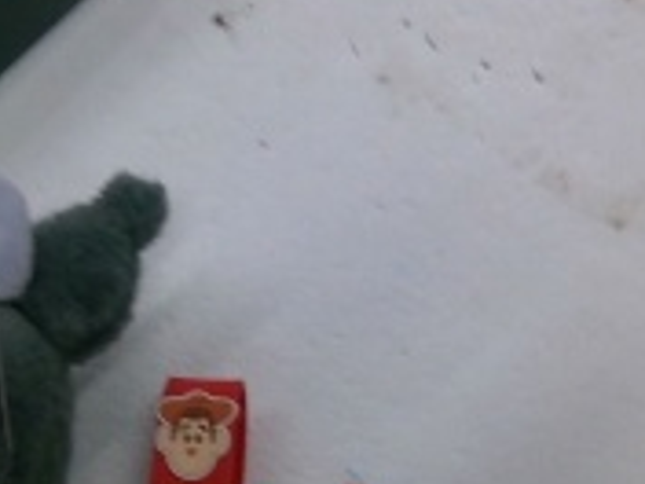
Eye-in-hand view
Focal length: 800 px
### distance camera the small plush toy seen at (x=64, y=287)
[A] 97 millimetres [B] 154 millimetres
B

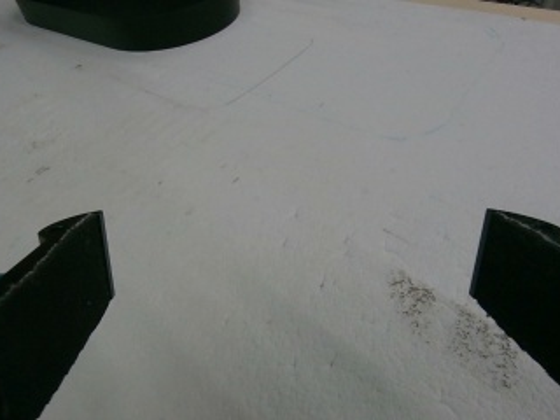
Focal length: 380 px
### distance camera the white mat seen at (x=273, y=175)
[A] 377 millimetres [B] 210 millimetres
B

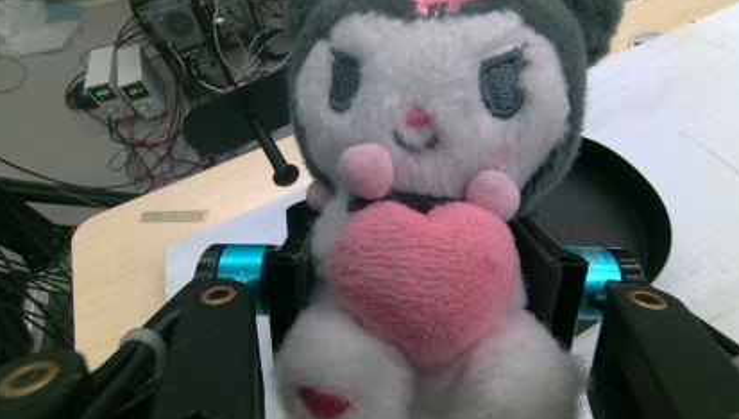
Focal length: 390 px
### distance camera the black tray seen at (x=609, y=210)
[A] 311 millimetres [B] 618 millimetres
A

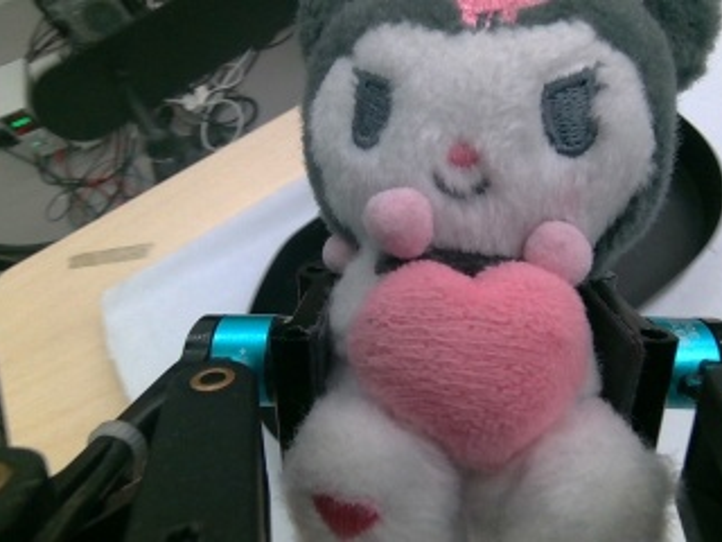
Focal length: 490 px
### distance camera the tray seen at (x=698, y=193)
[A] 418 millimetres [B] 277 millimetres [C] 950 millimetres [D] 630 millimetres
B

